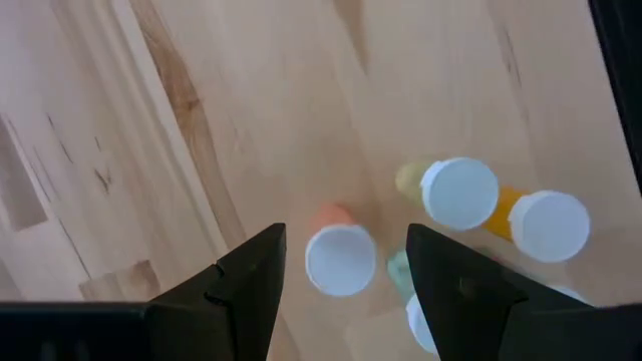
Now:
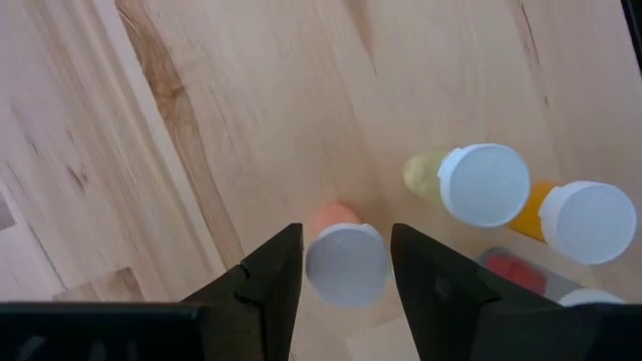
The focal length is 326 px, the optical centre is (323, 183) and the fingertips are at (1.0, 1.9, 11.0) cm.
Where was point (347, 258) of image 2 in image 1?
[340, 254]
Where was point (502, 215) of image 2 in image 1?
[475, 218]
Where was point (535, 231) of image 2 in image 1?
[505, 232]
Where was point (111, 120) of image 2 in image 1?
[134, 128]
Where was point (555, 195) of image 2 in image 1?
[521, 202]
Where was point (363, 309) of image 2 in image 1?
[358, 301]
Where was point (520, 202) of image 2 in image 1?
[489, 208]
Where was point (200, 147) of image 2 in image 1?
[212, 154]
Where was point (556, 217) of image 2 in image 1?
[521, 221]
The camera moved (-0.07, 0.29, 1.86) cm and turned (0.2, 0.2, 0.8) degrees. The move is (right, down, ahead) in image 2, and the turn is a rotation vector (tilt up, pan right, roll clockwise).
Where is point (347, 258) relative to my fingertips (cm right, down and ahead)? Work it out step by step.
Same point in image 1: (340, 254)
Lens distortion: small
Corrected for the turn = (340, 254) rotated by (-0.2, -0.2, -0.8) degrees = (340, 255)
Shift in x = 340 − 347 = -7 px, too small to triangulate
Depth ≈ 10.1 cm
Right of the camera = (x − centre x) × depth ÷ focal length = (347 − 323) × 10.1 ÷ 326 = 0.7 cm
Down from the camera = (y − centre y) × depth ÷ focal length = (258 − 183) × 10.1 ÷ 326 = 2.3 cm
Offset = (right, down, depth) − fingertips = (0.7, 2.3, 10.1) − (1.0, 1.9, 11.0) = (-0.3, 0.4, -0.9) cm
Would closing now pinch that exact spot? yes
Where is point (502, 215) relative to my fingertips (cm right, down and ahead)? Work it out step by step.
Same point in image 1: (475, 218)
Lens distortion: small
Corrected for the turn = (475, 218) rotated by (-0.2, -0.2, -0.8) degrees = (474, 217)
Shift in x = 474 − 502 = -28 px
Pixels from centre = 474 − 323 = 151 px
Depth = (focal length × move right − pixels from centre × move ahead) ÷ shift = (326 × (-0.07) − 151 × 1.86) ÷ (-28) = (-22.82 − 280.86) ÷ (-28) = -303.68 ÷ (-28) = 10.8 cm
Right of the camera = (x − centre x) × depth ÷ focal length = (502 − 323) × 10.8 ÷ 326 = 5.9 cm
Down from the camera = (y − centre y) × depth ÷ focal length = (215 − 183) × 10.8 ÷ 326 = 1.1 cm
Offset = (right, down, depth) − fingertips = (5.9, 1.1, 10.8) − (1.0, 1.9, 11.0) = (4.9, -0.8, -0.2) cm
Would closing now pinch that exact spot? no
